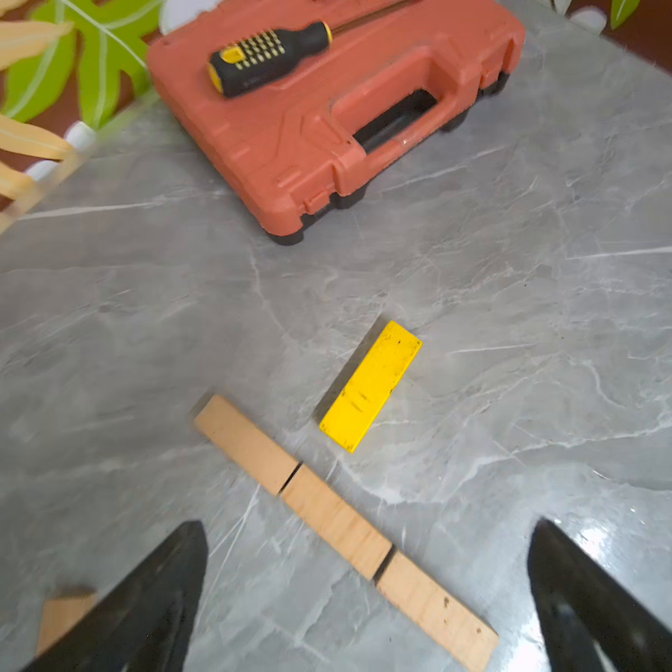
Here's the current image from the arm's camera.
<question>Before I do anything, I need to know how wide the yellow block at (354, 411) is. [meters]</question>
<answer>0.030 meters</answer>
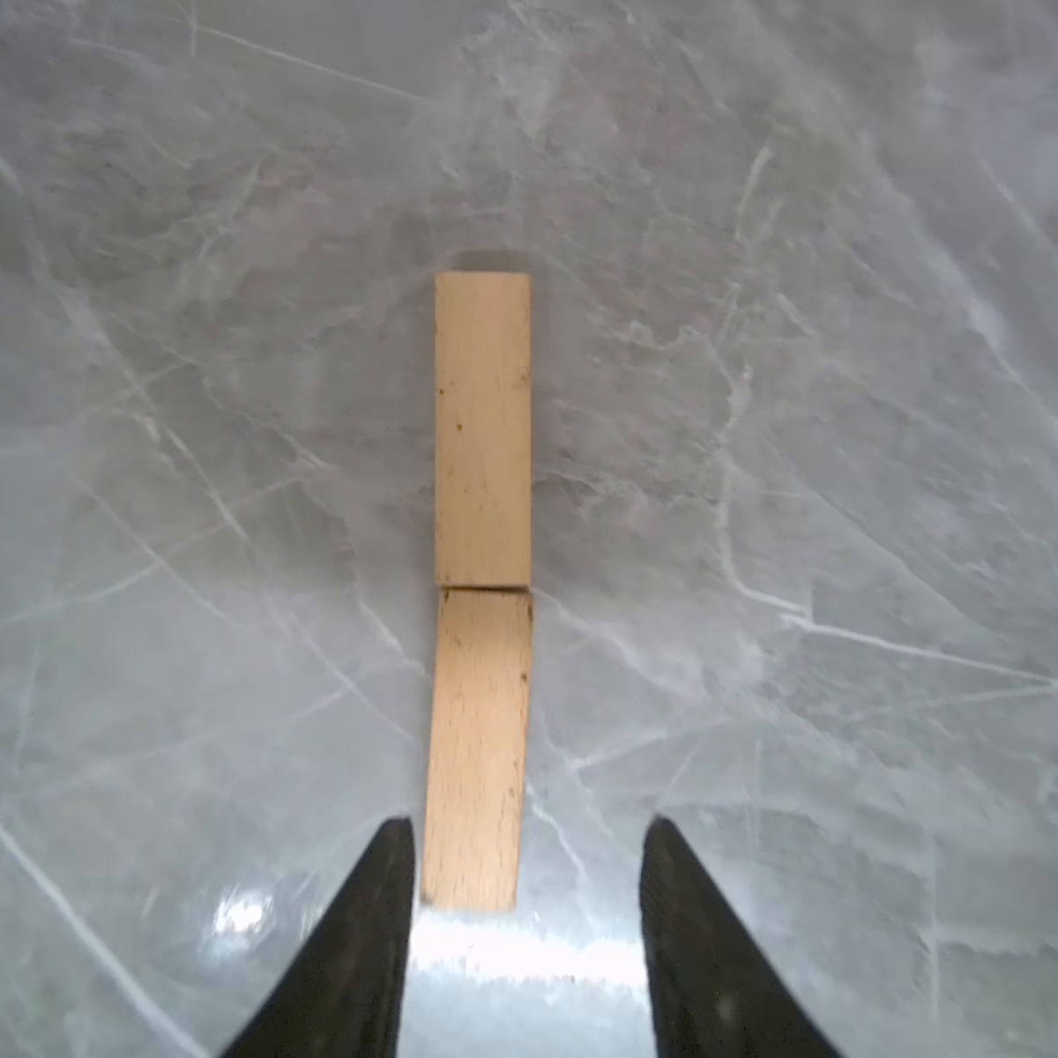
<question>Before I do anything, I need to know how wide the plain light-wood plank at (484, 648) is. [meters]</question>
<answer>0.024 meters</answer>
